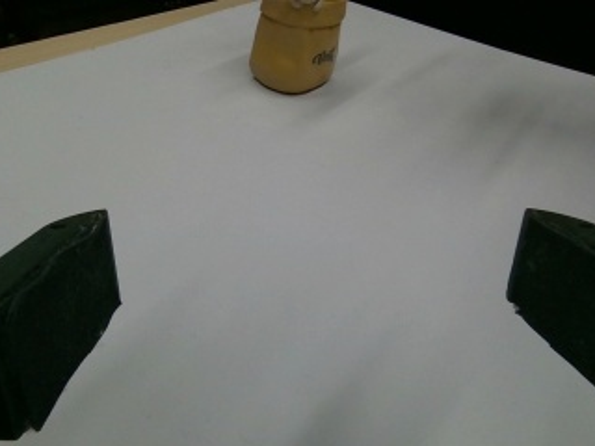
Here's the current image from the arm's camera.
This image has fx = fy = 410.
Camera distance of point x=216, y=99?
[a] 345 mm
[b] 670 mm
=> a
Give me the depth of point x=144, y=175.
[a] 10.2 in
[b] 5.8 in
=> a
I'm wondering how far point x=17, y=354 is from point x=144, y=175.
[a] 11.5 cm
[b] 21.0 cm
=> b
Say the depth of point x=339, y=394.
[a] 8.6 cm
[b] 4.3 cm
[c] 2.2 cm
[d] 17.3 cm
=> d
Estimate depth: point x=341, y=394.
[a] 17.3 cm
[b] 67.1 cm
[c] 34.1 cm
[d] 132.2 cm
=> a
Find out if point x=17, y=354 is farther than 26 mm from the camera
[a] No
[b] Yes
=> b
